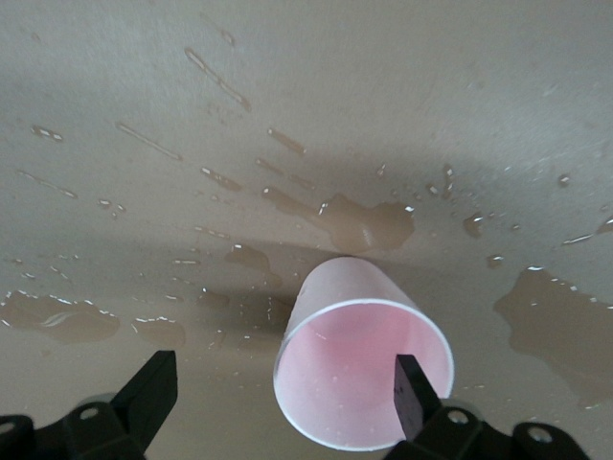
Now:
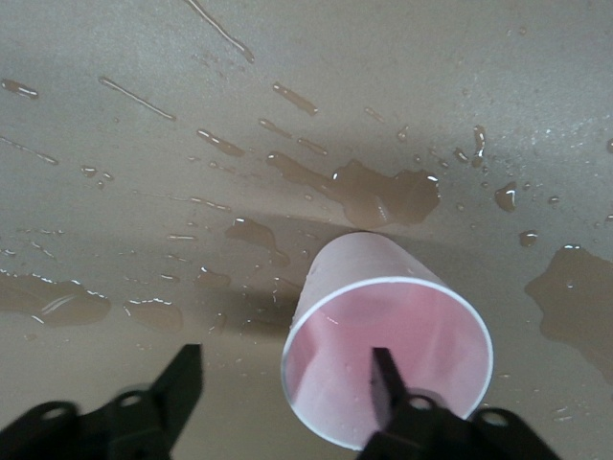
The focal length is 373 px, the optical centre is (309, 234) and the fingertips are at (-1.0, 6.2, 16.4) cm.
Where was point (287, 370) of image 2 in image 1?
[278, 381]
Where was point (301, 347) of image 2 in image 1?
[291, 360]
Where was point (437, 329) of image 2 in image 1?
[411, 343]
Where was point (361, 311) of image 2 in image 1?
[345, 329]
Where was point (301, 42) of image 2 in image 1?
[291, 95]
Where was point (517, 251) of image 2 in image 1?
[485, 273]
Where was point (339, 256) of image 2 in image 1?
[325, 279]
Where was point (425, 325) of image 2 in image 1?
[402, 340]
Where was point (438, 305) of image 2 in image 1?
[412, 322]
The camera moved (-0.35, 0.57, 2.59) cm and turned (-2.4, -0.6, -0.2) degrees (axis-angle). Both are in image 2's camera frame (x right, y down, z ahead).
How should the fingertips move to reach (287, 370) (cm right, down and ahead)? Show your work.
Match in image 1: (278, 381)
Lens distortion: small
Without the rotation = (278, 381) rotated by (2.4, 0.6, 0.2) degrees = (282, 363)
Parallax in y = 363 - 370 = -7 px, too small to triangulate
Depth ~ 13.6 cm
Right of the camera = (x - centre x) * depth / focal length = (287 - 309) * 13.6 / 373 = -0.8 cm
Down from the camera = (y - centre y) * depth / focal length = (370 - 234) * 13.6 / 373 = 5.0 cm
From the fingertips = (right, down, depth) - fingertips = (-0.8, 5.0, 13.6) - (-1.0, 6.2, 16.4) = (0.2, -1.2, -2.8) cm
Between the fingers? maybe
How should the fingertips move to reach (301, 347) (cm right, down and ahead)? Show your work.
Match in image 1: (291, 360)
Lens distortion: small
Without the rotation = (291, 360) rotated by (2.4, 0.6, 0.2) degrees = (295, 343)
Parallax in x = 295 - 301 = -6 px, too small to triangulate
Depth ~ 16.3 cm
Right of the camera = (x - centre x) * depth / focal length = (301 - 309) * 16.3 / 373 = -0.3 cm
Down from the camera = (y - centre y) * depth / focal length = (347 - 234) * 16.3 / 373 = 4.9 cm
From the fingertips = (right, down, depth) - fingertips = (-0.3, 4.9, 16.3) - (-1.0, 6.2, 16.4) = (0.7, -1.3, -0.1) cm
Between the fingers? maybe
